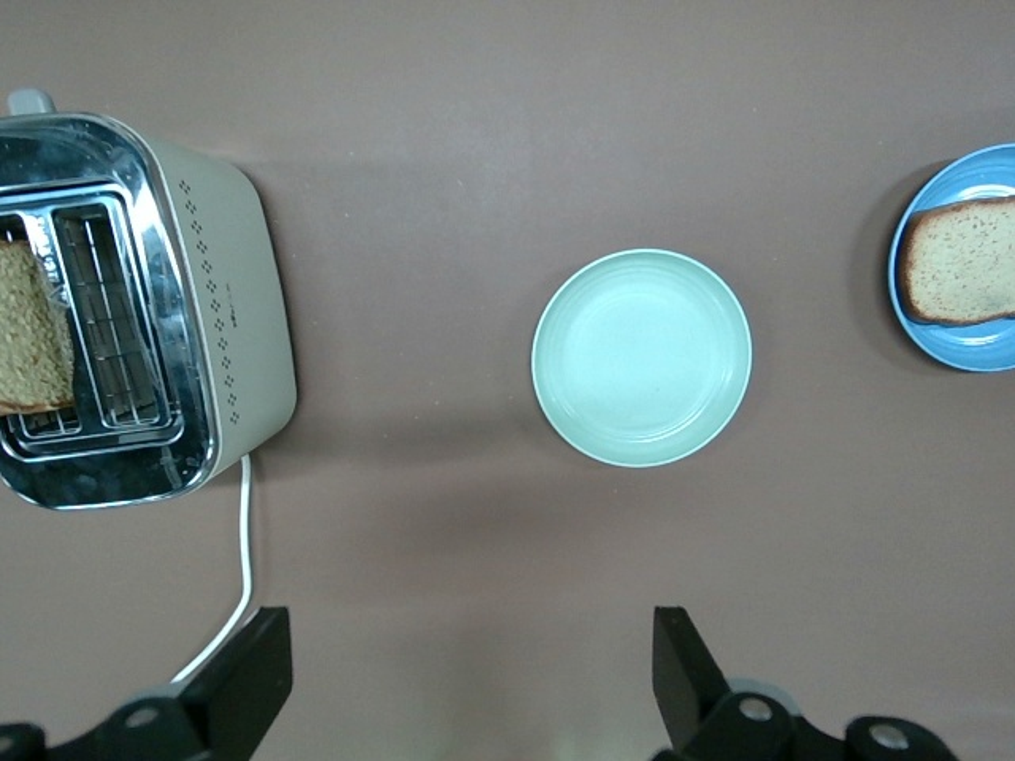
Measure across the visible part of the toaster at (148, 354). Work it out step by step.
Physical size ≈ 23.4 cm
Endpoints: (148, 137), (148, 501)
Apparent size = 501 − 137 = 364 px
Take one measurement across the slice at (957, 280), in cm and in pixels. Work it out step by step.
Physical size ≈ 10.5 cm
Endpoints: (957, 203), (957, 324)
Apparent size = 324 − 203 = 121 px
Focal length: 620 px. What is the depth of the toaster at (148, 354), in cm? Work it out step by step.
Depth = focal length × physical size ÷ apparent size = 620 × 23.4 ÷ 364 = 39.9 cm
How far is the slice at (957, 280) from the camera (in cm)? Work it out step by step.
Depth = focal length × physical size ÷ apparent size = 620 × 10.5 ÷ 121 = 53.8 cm
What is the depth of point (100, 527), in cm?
60.1
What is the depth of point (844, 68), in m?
0.53
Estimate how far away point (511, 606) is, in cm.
62.2
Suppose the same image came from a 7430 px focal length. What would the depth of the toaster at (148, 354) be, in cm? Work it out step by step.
Depth = focal length × physical size ÷ apparent size = 7430 × 23.4 ÷ 364 = 477.6 cm
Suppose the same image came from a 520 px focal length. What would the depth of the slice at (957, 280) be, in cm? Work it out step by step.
Depth = focal length × physical size ÷ apparent size = 520 × 10.5 ÷ 121 = 45.1 cm
